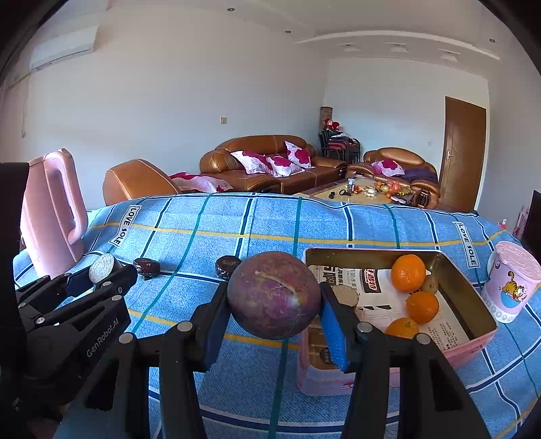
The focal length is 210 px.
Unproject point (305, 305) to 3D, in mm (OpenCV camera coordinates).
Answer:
(15, 32, 87)

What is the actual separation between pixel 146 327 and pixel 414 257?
1.033ft

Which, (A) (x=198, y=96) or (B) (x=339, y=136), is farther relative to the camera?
(B) (x=339, y=136)

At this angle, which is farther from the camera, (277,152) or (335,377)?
(277,152)

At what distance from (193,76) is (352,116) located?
10.174 ft

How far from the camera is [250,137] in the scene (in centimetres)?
259.2

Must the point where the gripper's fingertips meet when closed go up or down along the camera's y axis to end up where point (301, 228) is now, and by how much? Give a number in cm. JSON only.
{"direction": "up", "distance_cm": 4.2}

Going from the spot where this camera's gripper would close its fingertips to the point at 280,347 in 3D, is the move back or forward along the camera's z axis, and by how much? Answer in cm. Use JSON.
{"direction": "forward", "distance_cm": 3.8}

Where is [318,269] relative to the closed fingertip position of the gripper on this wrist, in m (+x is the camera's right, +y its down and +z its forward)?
(0.055, 0.009, 0.117)

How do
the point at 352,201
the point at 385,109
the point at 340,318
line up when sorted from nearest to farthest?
the point at 340,318 → the point at 352,201 → the point at 385,109

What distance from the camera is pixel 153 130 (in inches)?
70.80

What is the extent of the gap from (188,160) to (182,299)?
2.419m

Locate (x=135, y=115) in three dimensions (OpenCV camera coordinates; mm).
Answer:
(-1449, -1231, 1570)

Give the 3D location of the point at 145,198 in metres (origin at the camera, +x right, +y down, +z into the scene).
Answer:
(-0.263, -0.070, 0.370)

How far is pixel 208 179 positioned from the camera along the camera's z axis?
1.402 m

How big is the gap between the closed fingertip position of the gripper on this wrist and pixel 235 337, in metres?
0.085

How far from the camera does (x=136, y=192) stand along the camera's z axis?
887 millimetres

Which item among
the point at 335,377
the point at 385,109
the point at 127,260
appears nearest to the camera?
the point at 335,377

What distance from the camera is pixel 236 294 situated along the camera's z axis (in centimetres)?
9.3

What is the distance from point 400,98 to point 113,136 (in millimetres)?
4504

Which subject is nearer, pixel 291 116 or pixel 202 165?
pixel 202 165

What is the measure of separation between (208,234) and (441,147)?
4232 millimetres

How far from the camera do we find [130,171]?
3.136ft

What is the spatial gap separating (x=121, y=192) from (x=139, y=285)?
3.196ft

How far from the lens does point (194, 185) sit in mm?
1327

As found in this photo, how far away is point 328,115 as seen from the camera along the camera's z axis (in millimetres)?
3778

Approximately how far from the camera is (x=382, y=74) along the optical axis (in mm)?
2740
